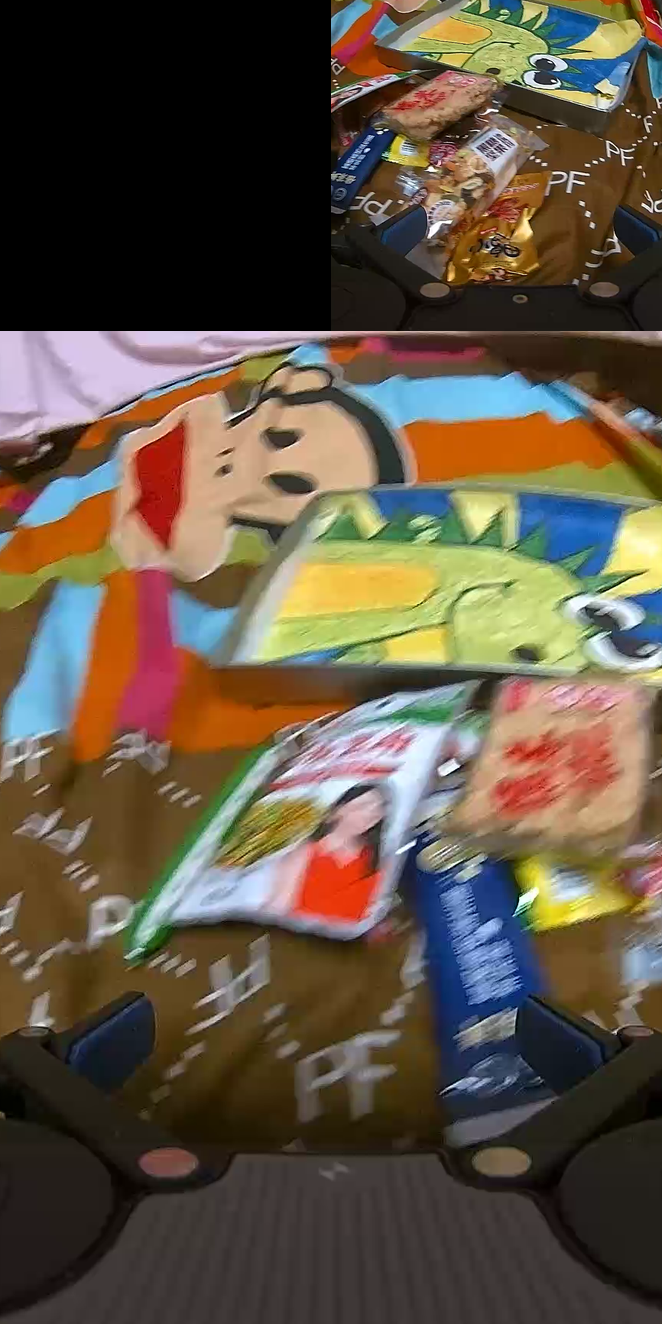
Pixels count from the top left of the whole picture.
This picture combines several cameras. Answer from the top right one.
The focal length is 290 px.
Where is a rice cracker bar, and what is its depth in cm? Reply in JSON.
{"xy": [436, 107], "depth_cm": 23.7}
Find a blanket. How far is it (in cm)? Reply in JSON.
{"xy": [652, 149], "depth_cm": 25.0}
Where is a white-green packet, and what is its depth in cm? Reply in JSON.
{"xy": [351, 97], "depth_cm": 23.0}
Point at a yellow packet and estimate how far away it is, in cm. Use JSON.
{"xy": [409, 151], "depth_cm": 23.8}
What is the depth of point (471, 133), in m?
0.25
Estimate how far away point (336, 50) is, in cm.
36.6
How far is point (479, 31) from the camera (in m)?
0.45
